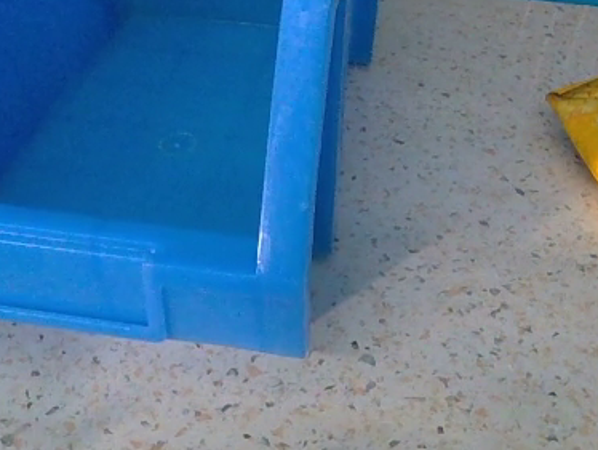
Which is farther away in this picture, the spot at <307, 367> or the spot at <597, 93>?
spot at <597, 93>
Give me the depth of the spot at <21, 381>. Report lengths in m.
0.195
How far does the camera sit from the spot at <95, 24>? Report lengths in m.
0.314
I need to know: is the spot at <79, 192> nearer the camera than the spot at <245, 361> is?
nope
